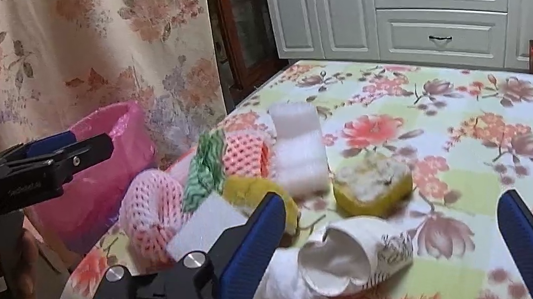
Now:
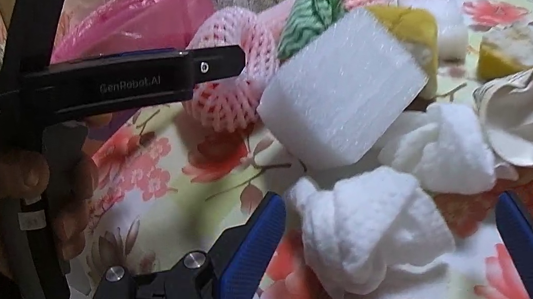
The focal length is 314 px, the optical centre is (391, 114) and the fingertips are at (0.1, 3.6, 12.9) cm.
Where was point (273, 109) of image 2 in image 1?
[176, 259]
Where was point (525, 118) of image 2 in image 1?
[330, 261]
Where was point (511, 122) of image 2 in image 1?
[322, 264]
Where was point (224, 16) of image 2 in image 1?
[142, 180]
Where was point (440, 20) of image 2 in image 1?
[304, 161]
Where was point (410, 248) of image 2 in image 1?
out of view
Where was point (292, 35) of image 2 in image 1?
[187, 199]
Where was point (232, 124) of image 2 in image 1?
[163, 258]
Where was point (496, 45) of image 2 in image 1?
[343, 182]
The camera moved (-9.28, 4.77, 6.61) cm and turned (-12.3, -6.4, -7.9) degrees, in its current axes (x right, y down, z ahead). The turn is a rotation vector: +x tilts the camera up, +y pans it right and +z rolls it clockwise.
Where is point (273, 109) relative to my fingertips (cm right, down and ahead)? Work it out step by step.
In image 1: (176, 259)
Lens distortion: too large to triangulate
Estimated depth ≈ 14.0 cm
Right of the camera ≈ -5.5 cm
Down from the camera ≈ -0.3 cm
Offset = (right, down, depth) − fingertips = (-5.5, -0.3, 14.0) − (0.1, 3.6, 12.9) = (-5.6, -3.9, 1.1) cm
Between the fingers? no
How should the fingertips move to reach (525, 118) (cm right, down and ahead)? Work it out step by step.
In image 1: (330, 261)
Lens distortion: too large to triangulate
Estimated depth ≈ 13.9 cm
Right of the camera ≈ 6.4 cm
Down from the camera ≈ 0.2 cm
Offset = (right, down, depth) − fingertips = (6.4, 0.2, 13.9) − (0.1, 3.6, 12.9) = (6.3, -3.4, 1.0) cm
Between the fingers? no
